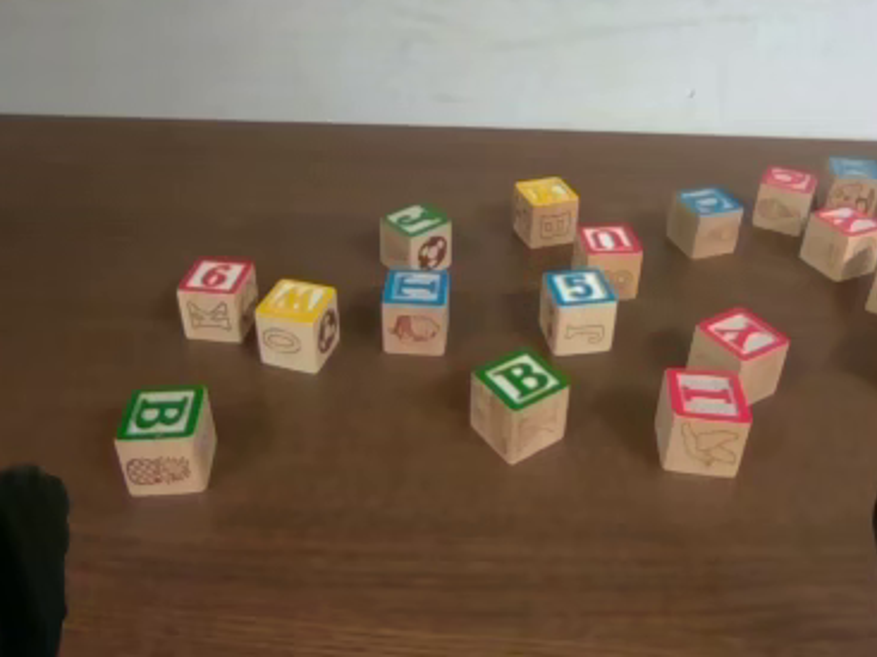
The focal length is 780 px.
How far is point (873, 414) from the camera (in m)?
0.349
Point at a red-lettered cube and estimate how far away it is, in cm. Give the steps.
Location: (216, 295)
Opposite edges: (217, 259), (217, 340)
Apparent size = 340 - 259 = 81 px
Actual size ~ 4.2 cm
Distance from the camera = focal length * actual size / apparent size = 780 * 4.2 / 81 = 40.4 cm
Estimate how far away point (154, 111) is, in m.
0.638
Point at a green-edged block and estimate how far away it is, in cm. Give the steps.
Location: (163, 414)
Opposite edges: (126, 415), (200, 411)
Apparent size = sqrt((200 - 126)**2 + (415 - 411)**2) = 74 px
Actual size ~ 2.9 cm
Distance from the camera = focal length * actual size / apparent size = 780 * 2.9 / 74 = 30.6 cm
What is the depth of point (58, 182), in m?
0.542
